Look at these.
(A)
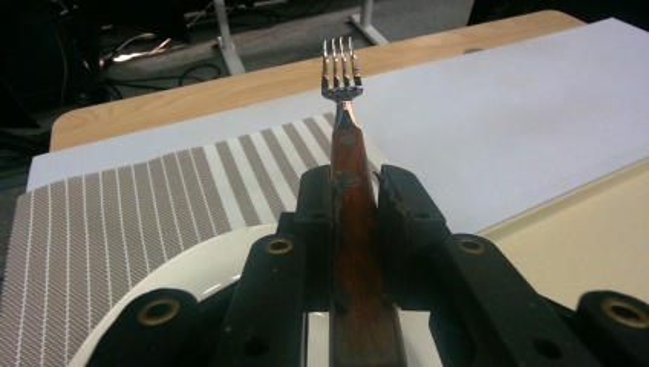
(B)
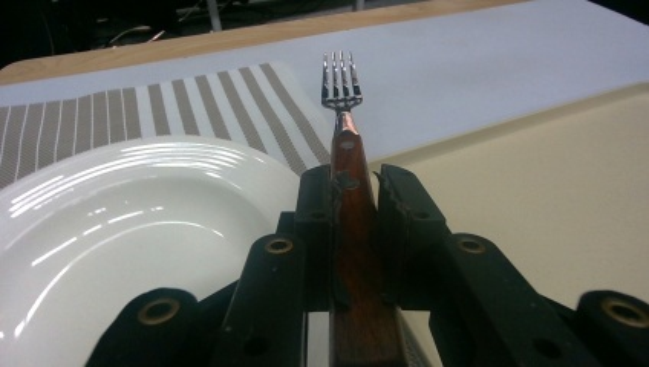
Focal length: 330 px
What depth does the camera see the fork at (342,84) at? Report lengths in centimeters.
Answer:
19.6 cm
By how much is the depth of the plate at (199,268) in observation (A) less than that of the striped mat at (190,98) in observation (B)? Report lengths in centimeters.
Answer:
11.1 cm
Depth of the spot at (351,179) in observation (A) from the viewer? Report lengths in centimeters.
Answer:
12.3 cm
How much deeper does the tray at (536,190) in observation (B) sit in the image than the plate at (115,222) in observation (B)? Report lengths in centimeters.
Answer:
4.4 cm
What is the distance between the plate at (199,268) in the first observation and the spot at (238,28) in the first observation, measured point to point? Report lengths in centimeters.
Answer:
177.7 cm
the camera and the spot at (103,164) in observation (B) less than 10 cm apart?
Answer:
Nope
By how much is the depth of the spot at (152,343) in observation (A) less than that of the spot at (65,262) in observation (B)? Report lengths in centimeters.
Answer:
13.5 cm
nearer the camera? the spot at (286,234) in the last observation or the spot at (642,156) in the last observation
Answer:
The spot at (286,234) in the last observation
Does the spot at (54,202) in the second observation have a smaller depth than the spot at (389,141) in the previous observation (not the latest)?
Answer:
Yep
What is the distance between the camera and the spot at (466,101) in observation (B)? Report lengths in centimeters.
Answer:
32.2 cm
